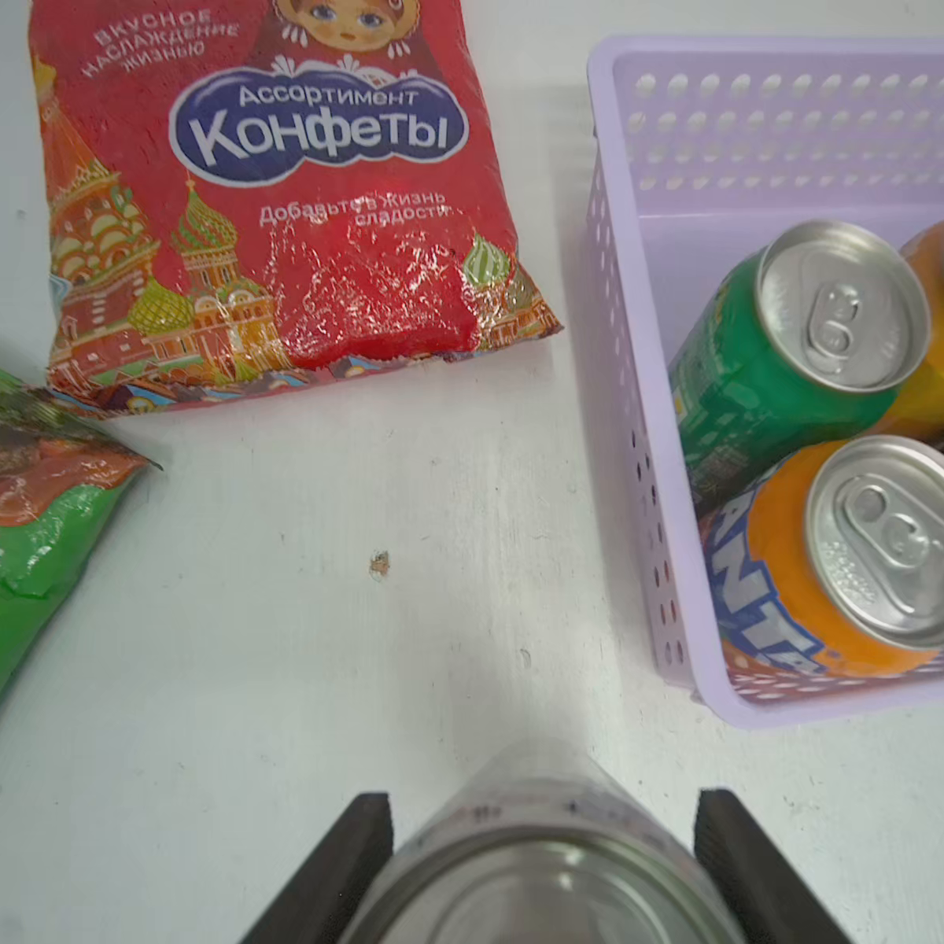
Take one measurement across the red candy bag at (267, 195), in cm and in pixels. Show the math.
Real size ≈ 19.3 cm
Opposite edges: (49, 208), (500, 183)
Size in the image = √((500 - 49)² + (208 - 183)²) = 452 px
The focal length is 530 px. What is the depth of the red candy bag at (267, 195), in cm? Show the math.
Depth = focal length × real size / size in the image = 530 × 19.3 / 452 = 22.6 cm
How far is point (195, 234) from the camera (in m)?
0.216
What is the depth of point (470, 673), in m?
0.233
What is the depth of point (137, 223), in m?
0.218
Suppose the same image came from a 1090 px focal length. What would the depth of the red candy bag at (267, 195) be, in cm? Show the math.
Depth = focal length × real size / size in the image = 1090 × 19.3 / 452 = 46.5 cm
